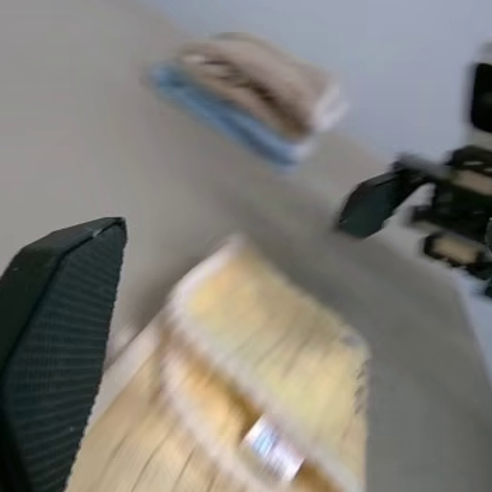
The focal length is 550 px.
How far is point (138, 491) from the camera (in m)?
0.173
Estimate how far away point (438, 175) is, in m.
0.273
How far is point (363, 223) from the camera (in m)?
0.277
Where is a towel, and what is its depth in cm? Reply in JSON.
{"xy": [282, 90], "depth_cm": 46.5}
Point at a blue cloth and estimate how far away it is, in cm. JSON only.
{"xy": [226, 118], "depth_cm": 49.0}
